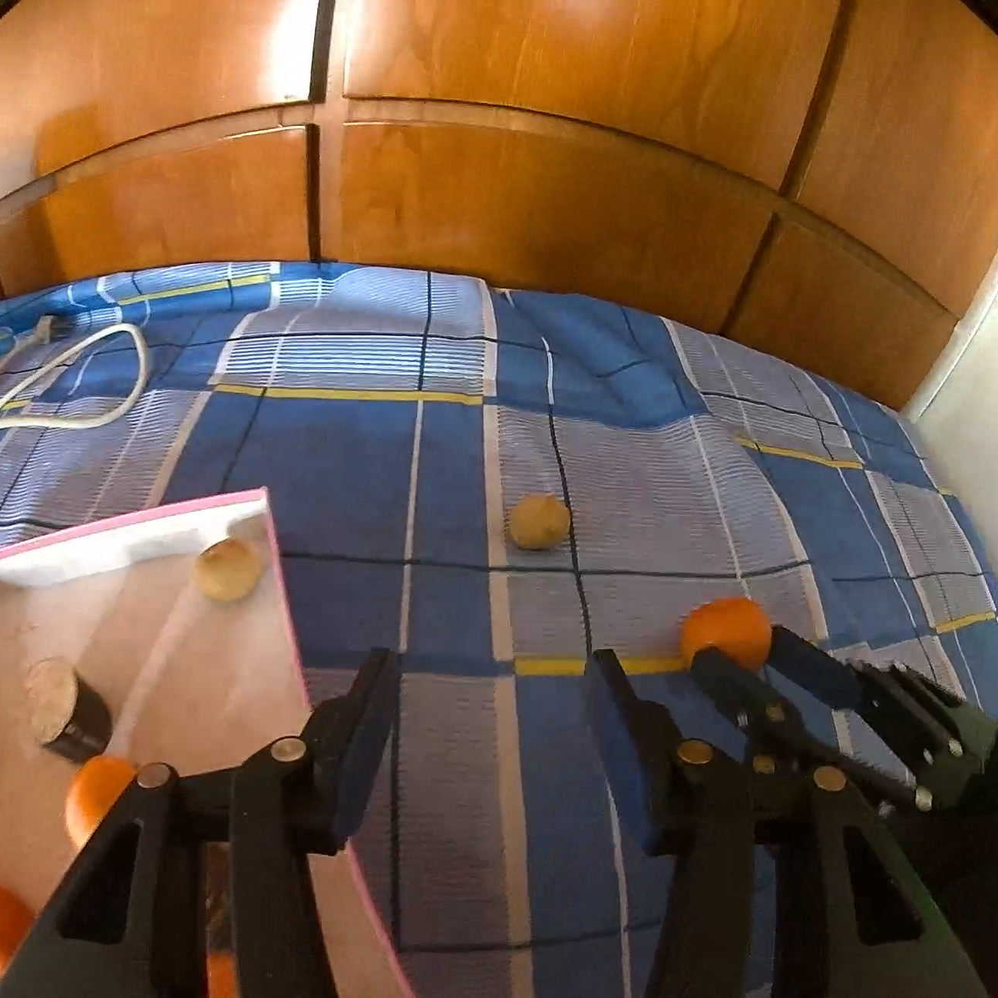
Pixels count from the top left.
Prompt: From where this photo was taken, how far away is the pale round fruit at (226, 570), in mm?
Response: 159 millimeters

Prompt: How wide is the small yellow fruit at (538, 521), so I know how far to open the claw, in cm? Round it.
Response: 3 centimeters

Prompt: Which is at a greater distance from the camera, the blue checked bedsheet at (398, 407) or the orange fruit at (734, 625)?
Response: the blue checked bedsheet

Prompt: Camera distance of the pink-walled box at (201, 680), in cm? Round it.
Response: 15 centimeters

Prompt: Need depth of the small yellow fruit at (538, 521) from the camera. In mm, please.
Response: 206 millimeters

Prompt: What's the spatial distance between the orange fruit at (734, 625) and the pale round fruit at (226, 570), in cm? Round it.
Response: 20 centimeters

